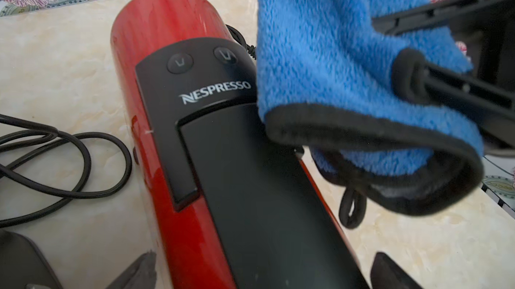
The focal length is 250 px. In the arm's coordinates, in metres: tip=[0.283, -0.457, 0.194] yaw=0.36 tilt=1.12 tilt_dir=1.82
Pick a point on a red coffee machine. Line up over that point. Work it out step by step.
Red coffee machine: at (271, 286)
Going straight down, the gripper lands at: (265, 267)
Error right in the image ≈ -0.002 m
Error up in the image ≈ -0.008 m
Image right, in the arm's axes = (cos(yaw), sin(yaw)) = (cos(0.36), sin(0.36)) = (0.936, 0.352)
Image up, in the arm's axes = (-sin(yaw), cos(yaw)) = (-0.352, 0.936)
Move = error right · image right + error up · image up = -0.002 · (0.936, 0.352) + (-0.008) · (-0.352, 0.936) = (0.001, -0.008) m
New position = tip + move = (0.283, -0.457) + (0.001, -0.008) = (0.284, -0.465) m
Length of the move = √(0.001² + (-0.008)²) = 0.008 m
Already lined up (within 0.02 m)? 0.008 < 0.02, so yes
